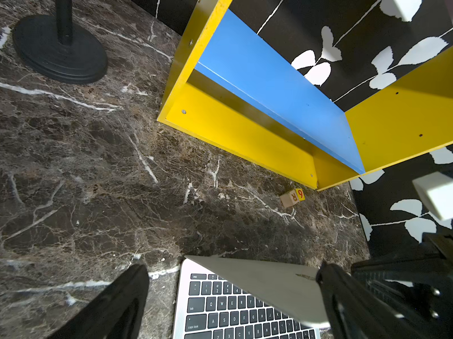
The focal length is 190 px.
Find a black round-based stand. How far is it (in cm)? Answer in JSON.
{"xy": [58, 48], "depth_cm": 27.5}
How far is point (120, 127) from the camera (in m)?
0.304
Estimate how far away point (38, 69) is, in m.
0.261
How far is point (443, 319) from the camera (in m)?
0.157
